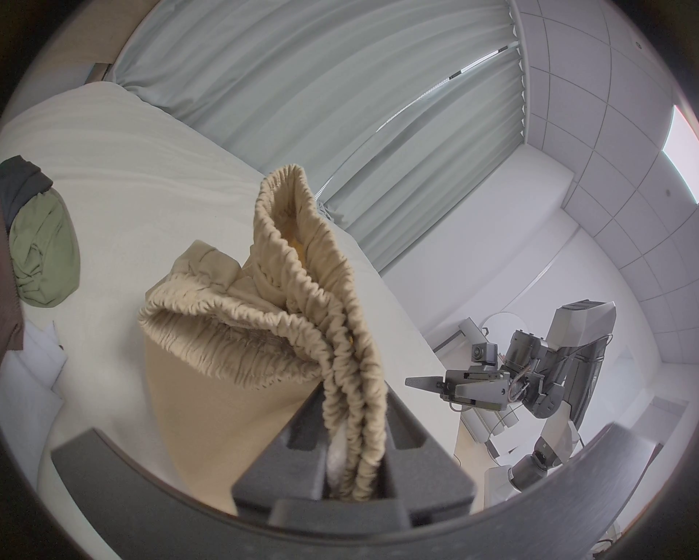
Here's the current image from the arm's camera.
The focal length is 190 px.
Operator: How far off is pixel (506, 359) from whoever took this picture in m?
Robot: Roughly 0.23 meters.
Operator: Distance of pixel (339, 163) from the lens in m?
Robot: Roughly 1.11 meters.
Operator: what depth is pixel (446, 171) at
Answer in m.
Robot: Roughly 1.49 meters.
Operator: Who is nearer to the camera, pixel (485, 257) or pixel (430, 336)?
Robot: Pixel (485, 257).
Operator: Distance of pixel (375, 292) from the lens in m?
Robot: Roughly 0.95 meters.
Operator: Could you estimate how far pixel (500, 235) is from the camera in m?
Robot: Roughly 1.69 meters.
